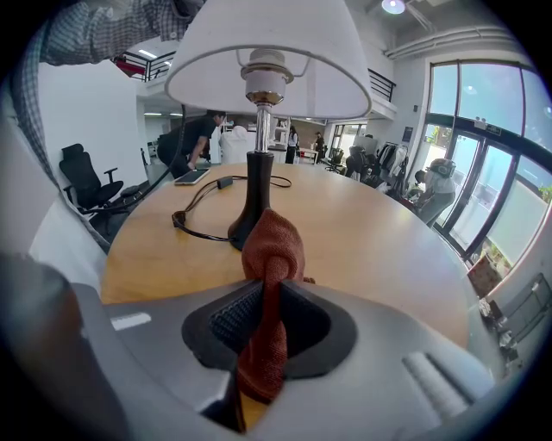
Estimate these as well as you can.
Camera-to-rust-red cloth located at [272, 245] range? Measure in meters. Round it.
0.11 meters

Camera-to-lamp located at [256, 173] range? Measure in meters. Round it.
0.15 meters

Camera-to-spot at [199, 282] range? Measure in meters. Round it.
0.14 meters

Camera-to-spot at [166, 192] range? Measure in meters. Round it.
0.32 meters

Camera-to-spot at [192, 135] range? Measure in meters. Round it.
1.14 meters

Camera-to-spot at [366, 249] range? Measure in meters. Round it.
0.21 meters

